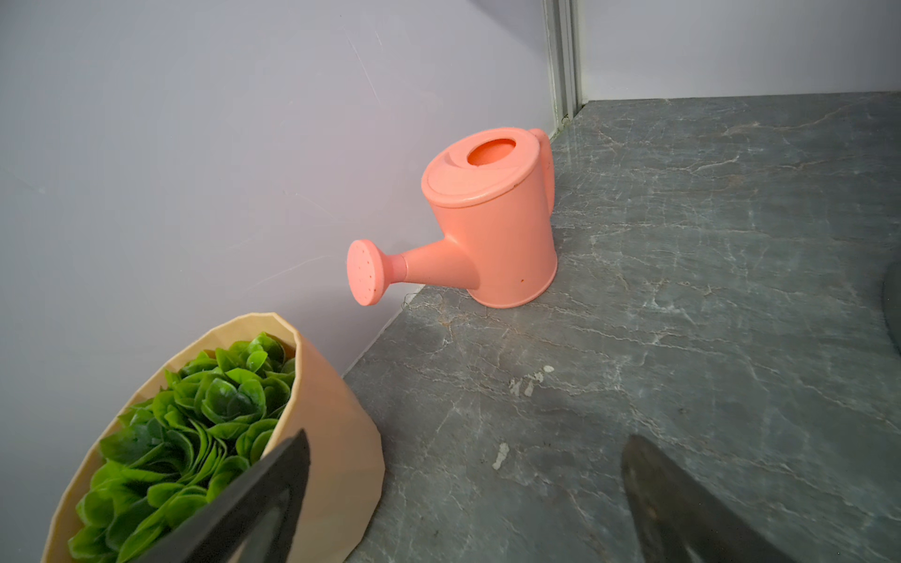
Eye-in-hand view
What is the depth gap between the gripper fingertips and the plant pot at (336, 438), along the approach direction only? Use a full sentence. Along the gripper's pointing direction, the plant pot at (336, 438) lies ahead of the fingertips by 6.3 centimeters.
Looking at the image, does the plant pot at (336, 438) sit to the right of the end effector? No.
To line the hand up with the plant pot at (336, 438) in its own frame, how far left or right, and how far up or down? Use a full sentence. To line the gripper up with the plant pot at (336, 438) in its own frame, it should move 6.7 centimeters left and 7.1 centimeters down.
